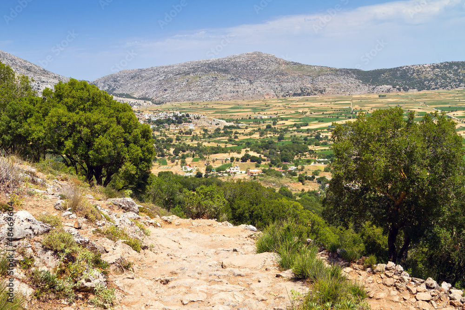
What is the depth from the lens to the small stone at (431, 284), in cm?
660.9
